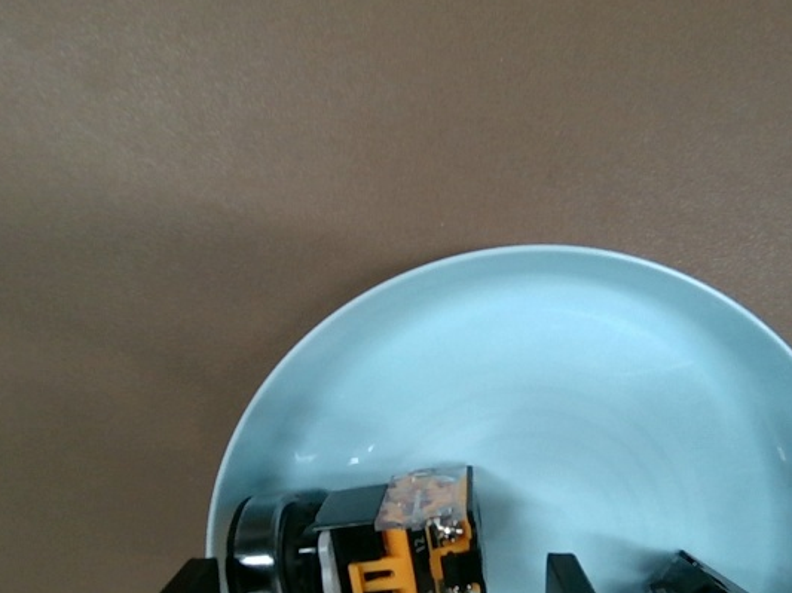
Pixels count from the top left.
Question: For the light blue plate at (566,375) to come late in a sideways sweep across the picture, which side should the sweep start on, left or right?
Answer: left

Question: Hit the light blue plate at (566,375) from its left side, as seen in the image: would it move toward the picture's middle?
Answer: no

